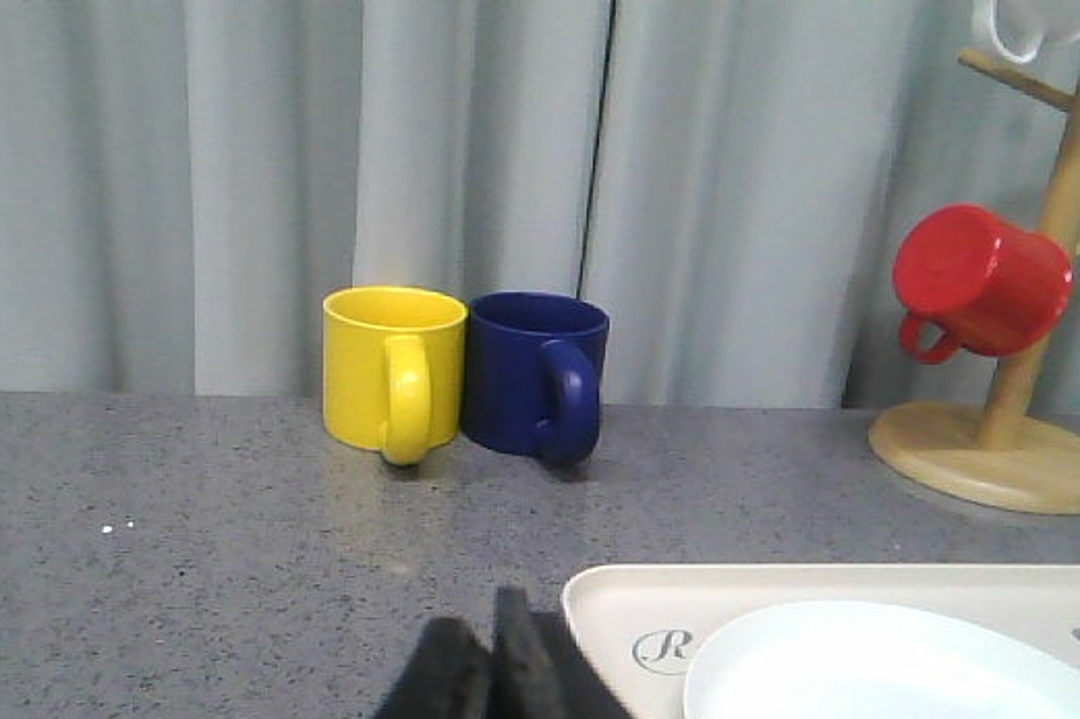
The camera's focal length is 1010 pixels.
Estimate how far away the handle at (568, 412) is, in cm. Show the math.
Actual size ≈ 6.9 cm
Endpoints: (564, 465), (574, 348)
Size in pixels = √((574 - 564)² + (465 - 348)²) = 117 px
Distance from the camera = focal length · actual size / size in pixels = 1010 · 6.9 / 117 = 59.6 cm
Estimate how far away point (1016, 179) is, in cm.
68.9
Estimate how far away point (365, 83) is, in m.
0.611
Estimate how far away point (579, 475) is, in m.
0.610
